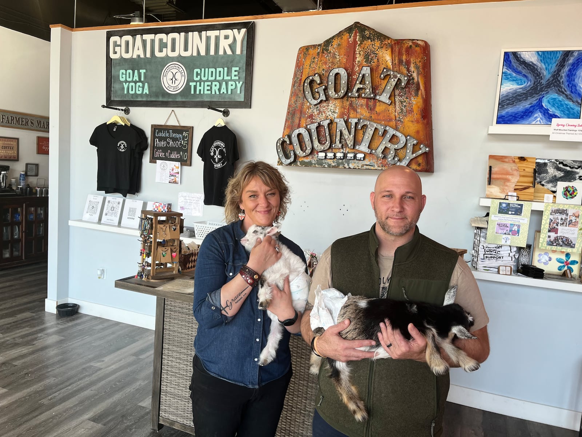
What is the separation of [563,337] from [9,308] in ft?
18.1

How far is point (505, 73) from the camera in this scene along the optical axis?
306 cm

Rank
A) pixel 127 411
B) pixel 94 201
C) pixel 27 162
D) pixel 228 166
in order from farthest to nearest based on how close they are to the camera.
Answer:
pixel 27 162 → pixel 94 201 → pixel 228 166 → pixel 127 411

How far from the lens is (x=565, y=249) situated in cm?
301

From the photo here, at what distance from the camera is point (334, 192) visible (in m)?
3.64

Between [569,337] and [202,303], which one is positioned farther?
[569,337]

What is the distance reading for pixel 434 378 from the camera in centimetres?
142

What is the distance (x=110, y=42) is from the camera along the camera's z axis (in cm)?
436

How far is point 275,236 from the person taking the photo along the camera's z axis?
66.5 inches

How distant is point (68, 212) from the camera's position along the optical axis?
4773 millimetres

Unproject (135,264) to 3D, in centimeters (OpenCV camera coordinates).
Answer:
(-168, 50, 449)

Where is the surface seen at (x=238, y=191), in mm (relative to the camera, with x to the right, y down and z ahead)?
(-223, -116, 1757)

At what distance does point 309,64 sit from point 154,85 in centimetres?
172

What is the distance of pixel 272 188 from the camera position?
5.60ft

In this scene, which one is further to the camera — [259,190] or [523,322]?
[523,322]

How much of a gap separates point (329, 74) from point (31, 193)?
601 centimetres

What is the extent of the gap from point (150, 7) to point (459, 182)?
167 inches

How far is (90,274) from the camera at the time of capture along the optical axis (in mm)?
4750

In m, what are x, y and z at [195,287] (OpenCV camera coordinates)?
(-0.37, 0.27, 1.61)

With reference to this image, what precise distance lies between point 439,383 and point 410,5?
9.74ft

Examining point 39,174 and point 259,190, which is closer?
point 259,190

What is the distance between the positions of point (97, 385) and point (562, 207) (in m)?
3.74

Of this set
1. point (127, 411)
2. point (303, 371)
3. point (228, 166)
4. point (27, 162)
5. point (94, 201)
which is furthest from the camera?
point (27, 162)
